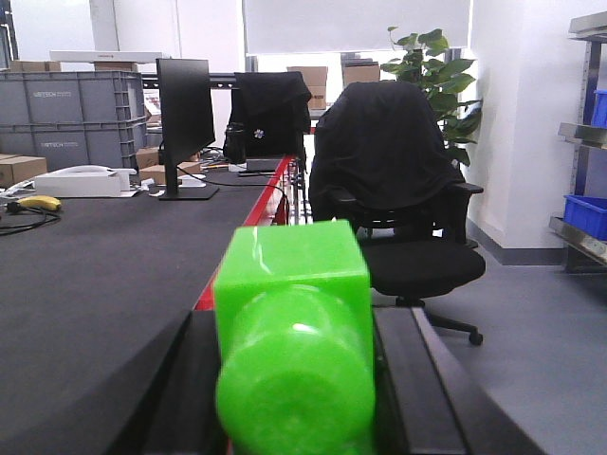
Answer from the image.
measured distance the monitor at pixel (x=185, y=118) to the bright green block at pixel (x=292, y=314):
1.5 meters.
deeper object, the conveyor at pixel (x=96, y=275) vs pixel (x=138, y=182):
Pixel (x=138, y=182).
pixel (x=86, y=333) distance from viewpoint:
0.7 meters.
